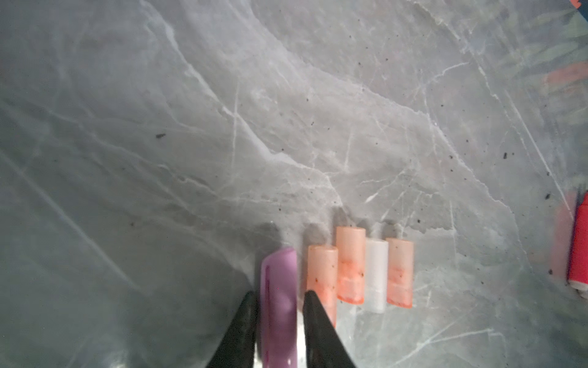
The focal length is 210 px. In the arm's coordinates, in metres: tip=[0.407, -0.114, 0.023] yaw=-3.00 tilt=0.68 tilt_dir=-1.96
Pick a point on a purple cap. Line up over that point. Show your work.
Purple cap: at (279, 270)
Going straight down, the gripper lands at: (280, 305)
Error right in the image ≈ -0.001 m
Error up in the image ≈ 0.014 m
Image right, in the arm's axes = (cos(yaw), sin(yaw)) = (cos(-3.00), sin(-3.00)) = (-0.990, -0.141)
Image up, in the arm's axes = (-sin(yaw), cos(yaw)) = (0.141, -0.990)
Move = error right * image right + error up * image up = -0.001 * (-0.990, -0.141) + 0.014 * (0.141, -0.990) = (0.003, -0.014) m
Goal = tip + move = (0.407, -0.114) + (0.003, -0.014) = (0.410, -0.128) m
Distance to move = sqrt(0.003^2 + (-0.014)^2) = 0.014 m
Lined up before moving (within 0.02 m)? 0.014 < 0.02, so yes
